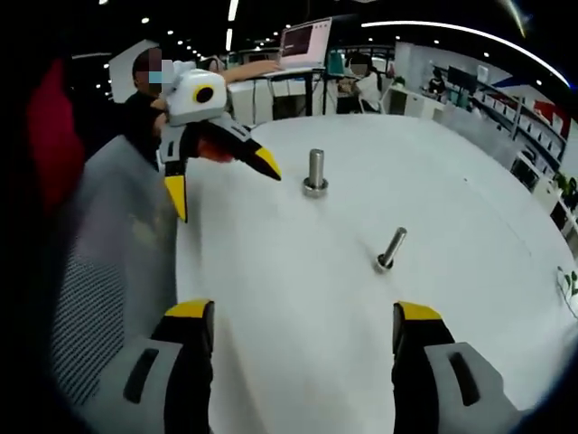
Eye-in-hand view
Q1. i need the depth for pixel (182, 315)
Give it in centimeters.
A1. About 7 centimeters from the camera.

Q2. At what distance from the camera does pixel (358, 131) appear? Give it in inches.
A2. It's about 19 inches away.

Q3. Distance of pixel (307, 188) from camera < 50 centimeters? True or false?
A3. True.

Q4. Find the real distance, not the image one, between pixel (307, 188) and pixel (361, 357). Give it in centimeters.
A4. It comes to 22 centimeters.

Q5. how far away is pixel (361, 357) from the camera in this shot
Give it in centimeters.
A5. Its depth is about 13 centimeters.

